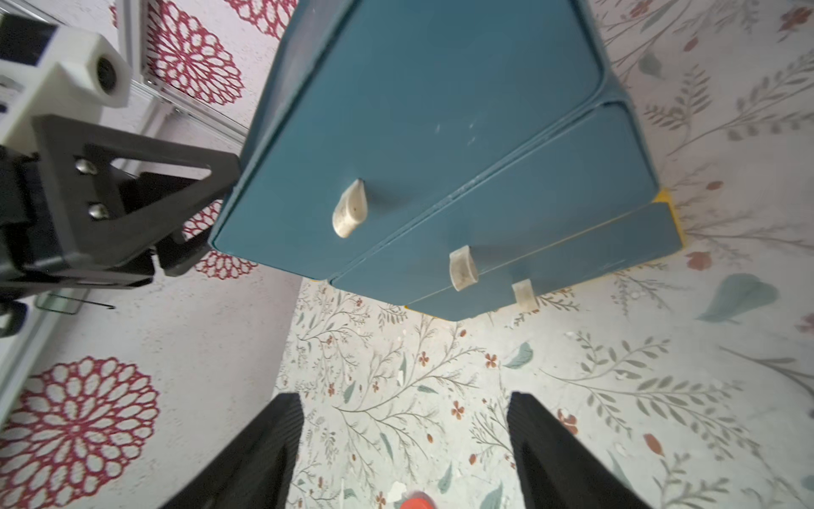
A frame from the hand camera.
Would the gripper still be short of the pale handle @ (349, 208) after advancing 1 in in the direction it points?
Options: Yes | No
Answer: Yes
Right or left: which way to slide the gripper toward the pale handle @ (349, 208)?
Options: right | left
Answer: left
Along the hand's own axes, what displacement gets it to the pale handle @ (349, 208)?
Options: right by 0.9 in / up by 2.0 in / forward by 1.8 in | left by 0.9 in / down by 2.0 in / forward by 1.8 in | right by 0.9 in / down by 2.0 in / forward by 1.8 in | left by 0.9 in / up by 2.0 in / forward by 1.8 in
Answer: left by 0.9 in / up by 2.0 in / forward by 1.8 in
